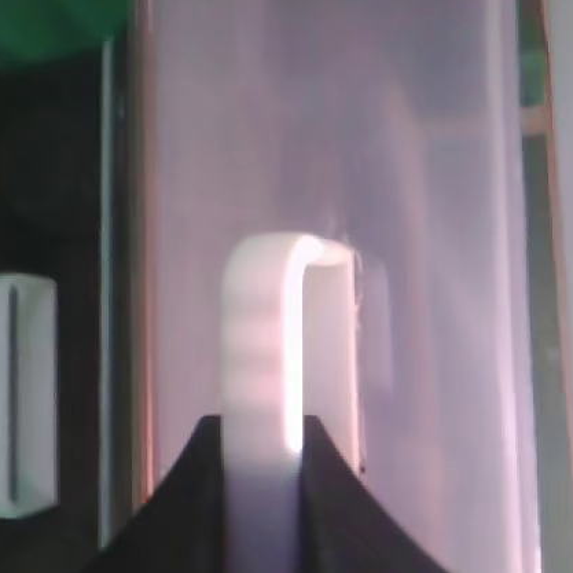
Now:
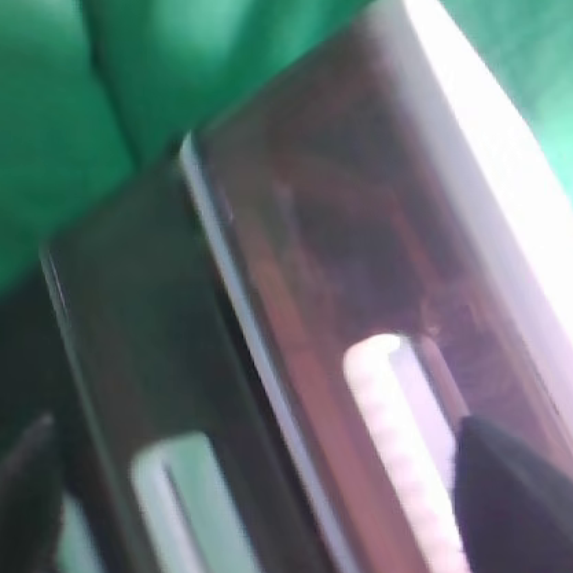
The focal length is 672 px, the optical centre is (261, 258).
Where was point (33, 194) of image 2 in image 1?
[89, 4]
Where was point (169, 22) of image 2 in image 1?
out of view
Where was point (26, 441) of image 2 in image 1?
on the gripper
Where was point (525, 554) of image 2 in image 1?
on the gripper
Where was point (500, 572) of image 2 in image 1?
on the gripper
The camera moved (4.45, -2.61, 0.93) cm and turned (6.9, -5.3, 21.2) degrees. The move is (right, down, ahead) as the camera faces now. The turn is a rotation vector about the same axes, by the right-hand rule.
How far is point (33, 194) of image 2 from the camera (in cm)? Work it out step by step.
In image 1: (89, 4)
Lens distortion: small
Corrected for the turn = (89, 4) rotated by (-6.9, 5.3, -21.2) degrees = (96, 159)
Parallax in x = 96 - 33 = 63 px
Pixels from centre = 96 - 261 = -165 px
Depth = (focal length * move right - pixels from centre * move ahead) / parallax = (672 * 4.45 - (-165) * 0.93) / 63 = (2990.4 - (-153.45)) / 63 = 3143.85 / 63 = 49.9 cm
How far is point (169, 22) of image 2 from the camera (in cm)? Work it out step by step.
In image 1: out of view, so can't triangulate
Estimated depth ≈ 61.8 cm
